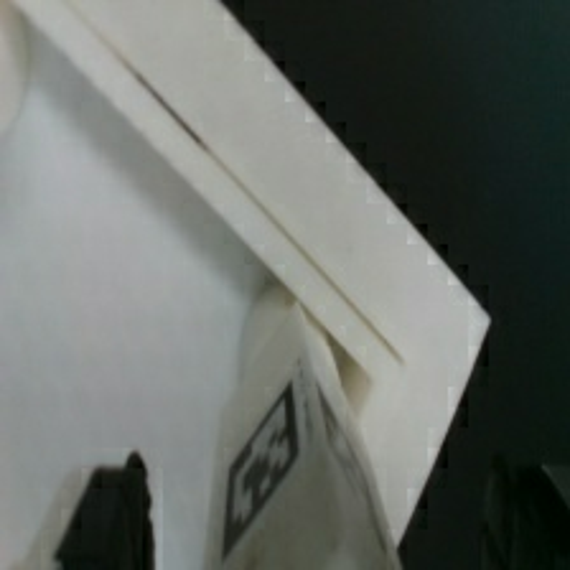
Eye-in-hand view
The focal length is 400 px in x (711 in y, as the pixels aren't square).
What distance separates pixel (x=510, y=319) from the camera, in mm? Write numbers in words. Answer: one hundred fifty-eight millimetres
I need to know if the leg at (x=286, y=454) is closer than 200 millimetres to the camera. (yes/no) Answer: yes
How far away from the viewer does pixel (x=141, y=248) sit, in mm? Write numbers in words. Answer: one hundred thirty-eight millimetres
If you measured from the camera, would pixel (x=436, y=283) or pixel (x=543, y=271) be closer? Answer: pixel (x=436, y=283)
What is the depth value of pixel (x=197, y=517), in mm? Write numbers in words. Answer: one hundred fifty-four millimetres
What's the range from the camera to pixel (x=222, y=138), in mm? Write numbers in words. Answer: one hundred ten millimetres
